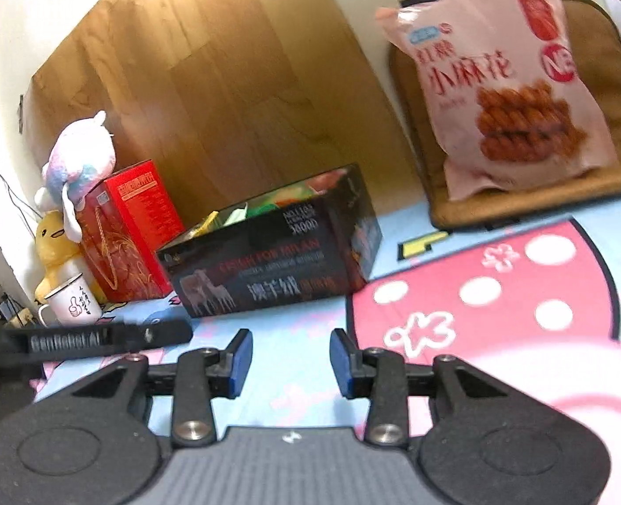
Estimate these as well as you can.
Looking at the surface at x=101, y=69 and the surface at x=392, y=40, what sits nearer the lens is the surface at x=392, y=40.
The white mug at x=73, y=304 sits 43 cm from the camera.
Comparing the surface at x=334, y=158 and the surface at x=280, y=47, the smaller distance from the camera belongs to the surface at x=280, y=47.
